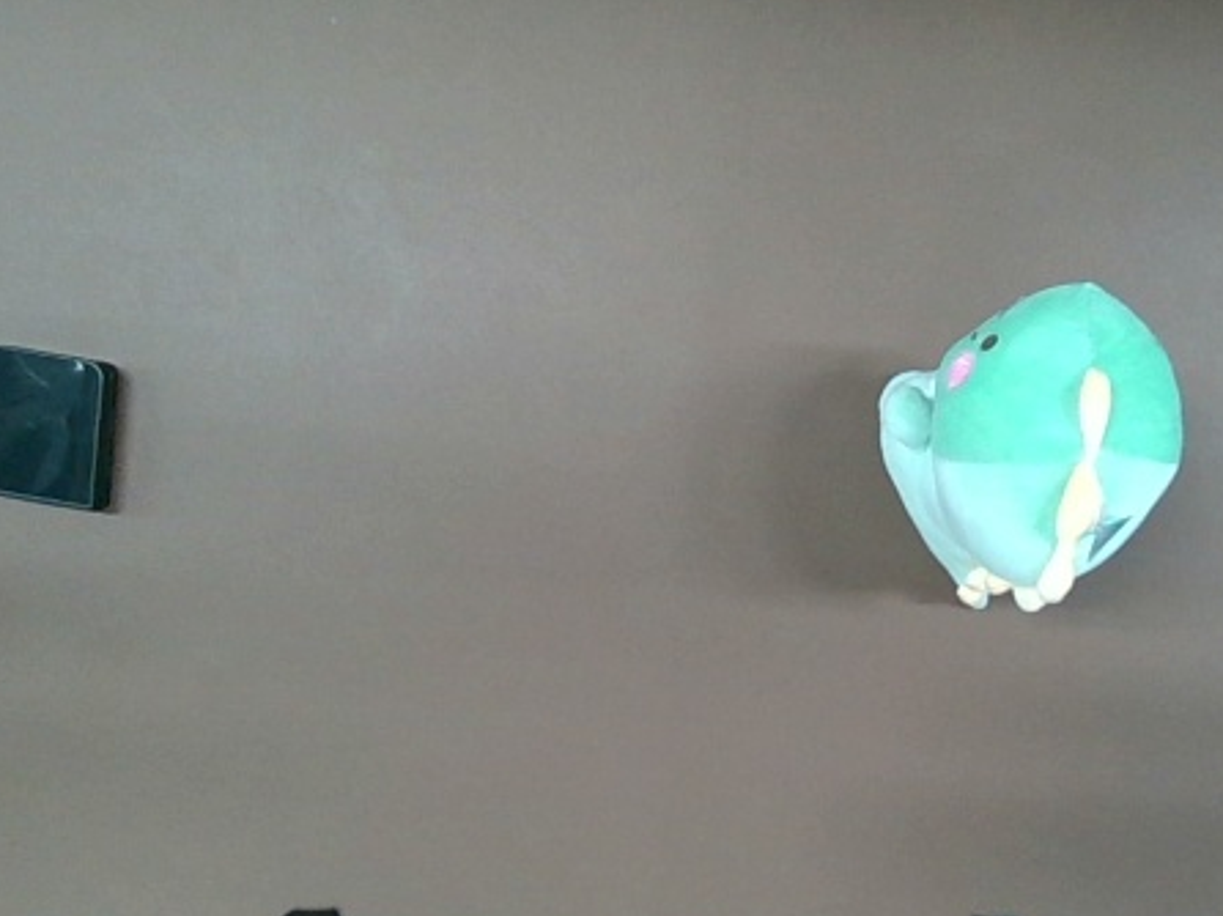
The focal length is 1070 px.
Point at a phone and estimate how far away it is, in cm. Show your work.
Pixel: (47, 426)
Endpoints: (38, 501), (50, 351)
Span in the image = √((50 - 38)² + (501 - 351)²) = 150 px
True span ≈ 8.6 cm
Distance = focal length · true span / span in the image = 1070 · 8.6 / 150 = 61.3 cm
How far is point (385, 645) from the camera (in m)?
0.619
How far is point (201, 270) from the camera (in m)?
0.594
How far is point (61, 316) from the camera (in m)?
0.600
